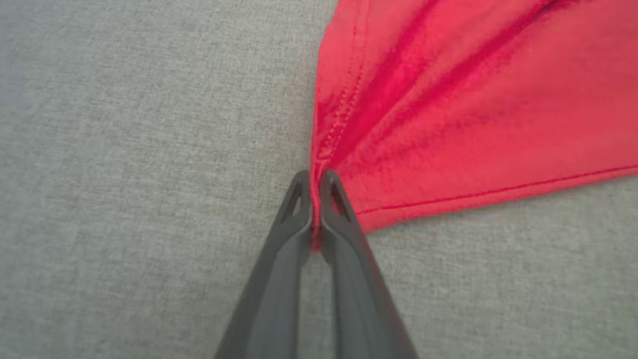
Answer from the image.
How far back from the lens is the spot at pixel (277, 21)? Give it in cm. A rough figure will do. 14 centimeters
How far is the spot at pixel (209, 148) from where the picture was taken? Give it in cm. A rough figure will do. 11 centimeters
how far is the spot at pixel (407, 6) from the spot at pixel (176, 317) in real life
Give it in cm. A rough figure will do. 18 centimeters
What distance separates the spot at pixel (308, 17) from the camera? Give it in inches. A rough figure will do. 6 inches
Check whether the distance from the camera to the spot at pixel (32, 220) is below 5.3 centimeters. no
